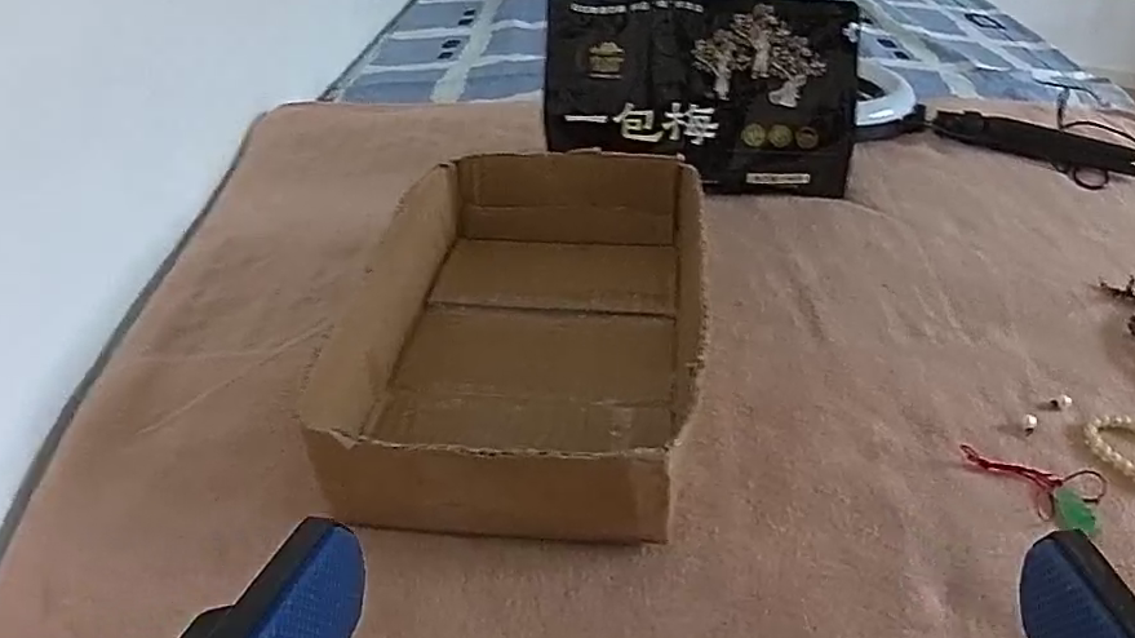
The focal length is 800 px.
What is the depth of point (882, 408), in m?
0.413
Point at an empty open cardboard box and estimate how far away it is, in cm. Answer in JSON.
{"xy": [514, 346], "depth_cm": 44.2}
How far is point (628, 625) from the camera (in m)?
0.306
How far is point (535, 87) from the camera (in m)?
0.807
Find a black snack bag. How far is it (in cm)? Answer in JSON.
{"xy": [701, 94], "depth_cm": 58.1}
